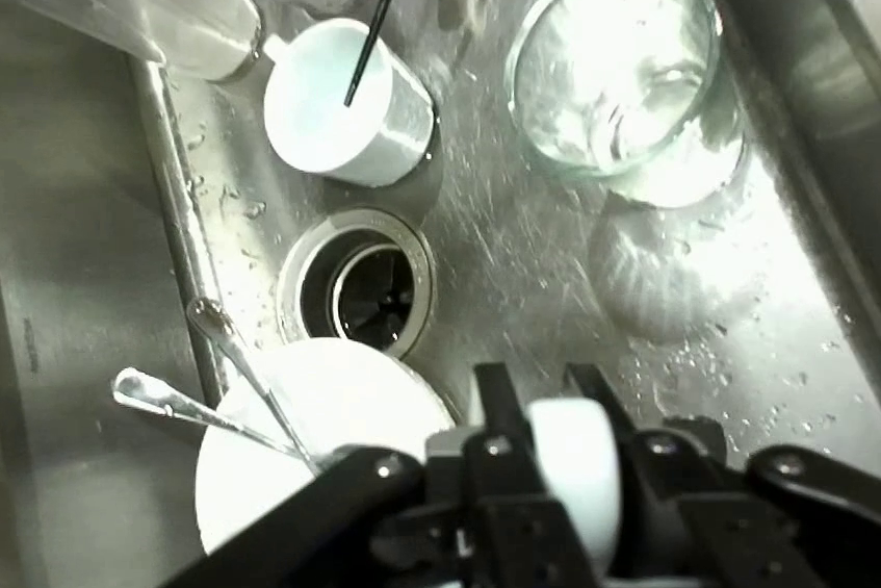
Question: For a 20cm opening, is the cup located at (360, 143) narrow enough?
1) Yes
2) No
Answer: 1

